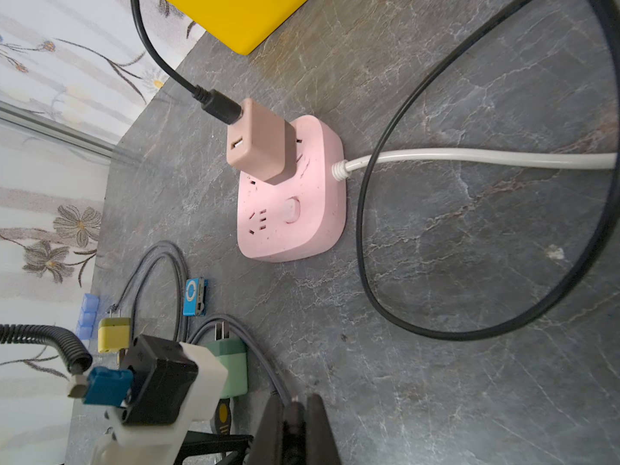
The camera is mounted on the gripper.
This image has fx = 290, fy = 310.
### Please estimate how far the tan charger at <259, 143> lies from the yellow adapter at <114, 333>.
~407 mm

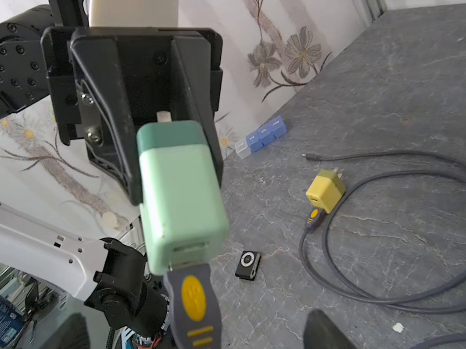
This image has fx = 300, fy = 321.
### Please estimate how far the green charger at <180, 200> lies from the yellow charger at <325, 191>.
~366 mm

